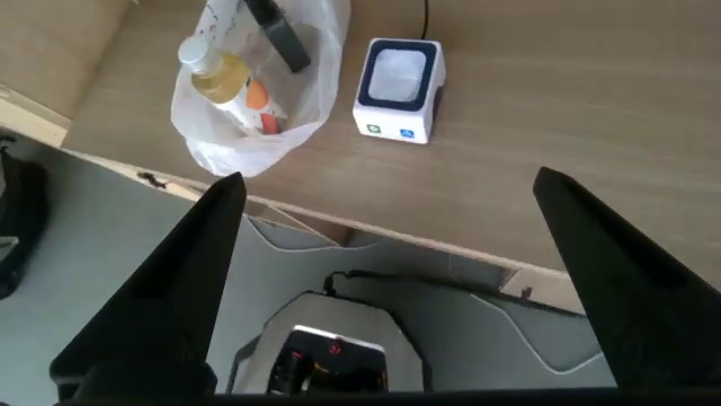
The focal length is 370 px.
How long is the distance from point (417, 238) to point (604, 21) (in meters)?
0.357

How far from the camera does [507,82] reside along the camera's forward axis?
45.9cm

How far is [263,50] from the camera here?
577 millimetres

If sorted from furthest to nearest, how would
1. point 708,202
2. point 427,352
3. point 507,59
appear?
1. point 427,352
2. point 507,59
3. point 708,202

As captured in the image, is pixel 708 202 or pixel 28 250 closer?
pixel 708 202

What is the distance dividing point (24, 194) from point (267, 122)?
1628 millimetres

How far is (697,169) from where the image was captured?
371mm

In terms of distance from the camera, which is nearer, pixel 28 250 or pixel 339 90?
pixel 339 90

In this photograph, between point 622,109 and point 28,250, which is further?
point 28,250

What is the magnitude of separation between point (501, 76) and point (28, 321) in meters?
1.860

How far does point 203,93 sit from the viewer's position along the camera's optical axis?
42.6 centimetres

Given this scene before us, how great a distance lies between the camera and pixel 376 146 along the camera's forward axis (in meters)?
0.474

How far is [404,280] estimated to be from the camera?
1.104 m

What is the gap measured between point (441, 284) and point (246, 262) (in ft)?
2.098

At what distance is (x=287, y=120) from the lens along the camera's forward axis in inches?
20.67

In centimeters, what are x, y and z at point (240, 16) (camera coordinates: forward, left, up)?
(53.0, 17.2, 26.6)

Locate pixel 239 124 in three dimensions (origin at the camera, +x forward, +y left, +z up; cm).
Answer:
(49.0, 16.0, 10.1)

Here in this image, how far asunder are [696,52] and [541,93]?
0.548 ft

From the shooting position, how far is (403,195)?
0.442 m

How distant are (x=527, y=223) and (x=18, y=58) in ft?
2.716

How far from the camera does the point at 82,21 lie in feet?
2.223

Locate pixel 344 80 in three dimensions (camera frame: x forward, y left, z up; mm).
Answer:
(524, 21, 171)

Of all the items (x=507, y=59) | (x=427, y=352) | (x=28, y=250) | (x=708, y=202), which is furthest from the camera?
(x=28, y=250)
